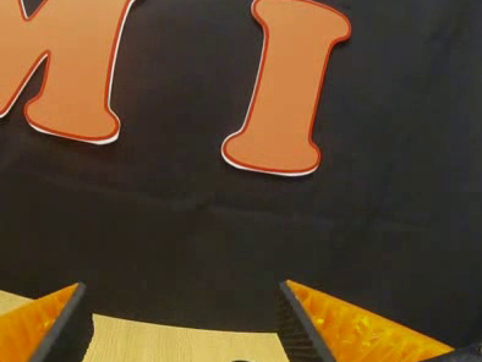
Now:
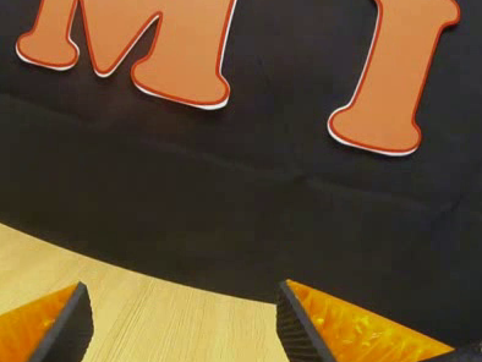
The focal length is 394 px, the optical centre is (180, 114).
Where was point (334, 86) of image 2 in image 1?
[225, 112]
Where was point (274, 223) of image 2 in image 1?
[181, 250]
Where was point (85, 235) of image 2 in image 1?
[1, 272]
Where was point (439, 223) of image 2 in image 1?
[353, 236]
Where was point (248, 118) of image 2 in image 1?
[142, 149]
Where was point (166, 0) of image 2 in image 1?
[54, 38]
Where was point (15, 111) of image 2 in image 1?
out of view
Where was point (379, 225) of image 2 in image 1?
[289, 244]
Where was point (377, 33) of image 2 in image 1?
[264, 56]
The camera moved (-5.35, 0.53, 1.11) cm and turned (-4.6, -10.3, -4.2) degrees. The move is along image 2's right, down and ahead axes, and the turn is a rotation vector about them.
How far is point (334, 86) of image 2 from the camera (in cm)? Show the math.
In image 1: (225, 112)
Lens distortion: too large to triangulate
Depth by eye ~ 51.8 cm
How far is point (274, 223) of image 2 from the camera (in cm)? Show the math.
In image 1: (181, 250)
Lens distortion: too large to triangulate
Depth by eye ~ 56.3 cm
